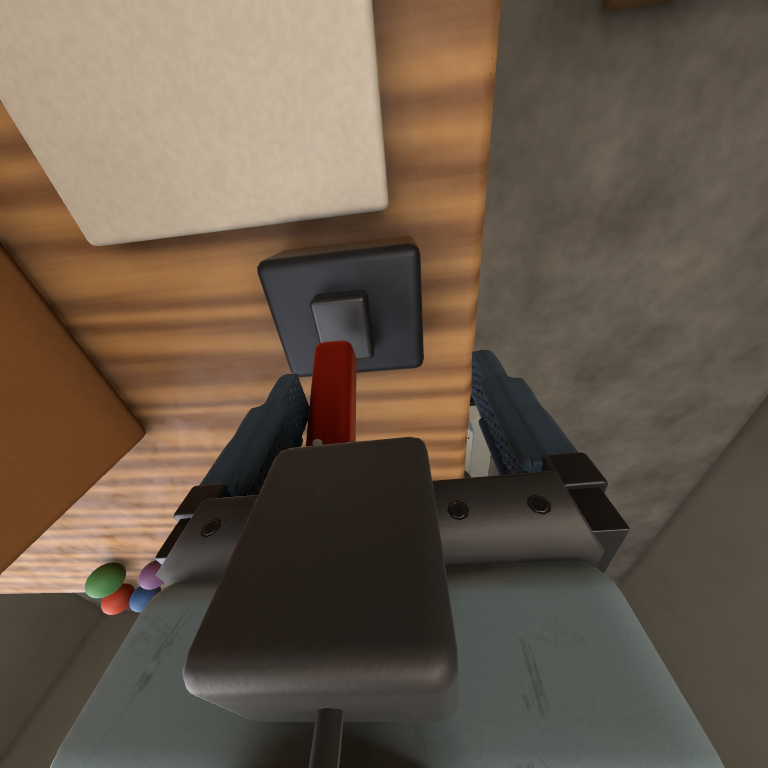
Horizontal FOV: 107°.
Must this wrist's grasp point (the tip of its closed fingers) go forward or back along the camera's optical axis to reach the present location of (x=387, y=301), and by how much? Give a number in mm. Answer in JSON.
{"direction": "forward", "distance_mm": 51}

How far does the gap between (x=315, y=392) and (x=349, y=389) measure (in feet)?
0.062

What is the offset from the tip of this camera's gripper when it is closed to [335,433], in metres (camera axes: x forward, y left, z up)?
(-0.015, 0.026, -0.026)

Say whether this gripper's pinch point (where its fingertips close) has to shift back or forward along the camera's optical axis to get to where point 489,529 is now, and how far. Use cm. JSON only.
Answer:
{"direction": "back", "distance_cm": 9.9}

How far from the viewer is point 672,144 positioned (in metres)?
0.756

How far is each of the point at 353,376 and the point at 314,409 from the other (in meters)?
0.031

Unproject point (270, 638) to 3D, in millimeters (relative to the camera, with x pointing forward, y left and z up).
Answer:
(32, 13, -29)

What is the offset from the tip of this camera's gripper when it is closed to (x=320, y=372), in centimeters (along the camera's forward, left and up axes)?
(0.2, 3.7, 0.6)

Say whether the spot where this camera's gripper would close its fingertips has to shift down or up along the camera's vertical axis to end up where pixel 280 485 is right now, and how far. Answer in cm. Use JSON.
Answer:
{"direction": "down", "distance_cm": 1.8}

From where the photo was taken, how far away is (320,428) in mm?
145

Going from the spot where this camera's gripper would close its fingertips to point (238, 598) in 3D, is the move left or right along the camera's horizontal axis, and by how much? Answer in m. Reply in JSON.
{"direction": "left", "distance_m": 0.020}

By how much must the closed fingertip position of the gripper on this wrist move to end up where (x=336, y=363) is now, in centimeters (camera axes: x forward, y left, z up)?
(0.4, 2.8, 1.2)

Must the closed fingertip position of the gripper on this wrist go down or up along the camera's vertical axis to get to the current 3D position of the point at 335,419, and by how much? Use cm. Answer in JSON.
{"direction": "down", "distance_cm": 1.9}

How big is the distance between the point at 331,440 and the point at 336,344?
0.192ft

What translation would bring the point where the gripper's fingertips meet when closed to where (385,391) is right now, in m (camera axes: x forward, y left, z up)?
(0.169, -0.001, -0.009)

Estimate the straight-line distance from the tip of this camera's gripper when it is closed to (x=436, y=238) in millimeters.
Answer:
154

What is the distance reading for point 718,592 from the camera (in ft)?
4.752

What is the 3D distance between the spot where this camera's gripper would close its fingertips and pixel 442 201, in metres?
0.166

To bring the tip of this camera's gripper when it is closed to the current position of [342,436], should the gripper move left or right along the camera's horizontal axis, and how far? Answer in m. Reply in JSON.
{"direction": "left", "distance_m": 0.022}

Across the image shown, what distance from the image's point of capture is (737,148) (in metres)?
0.757
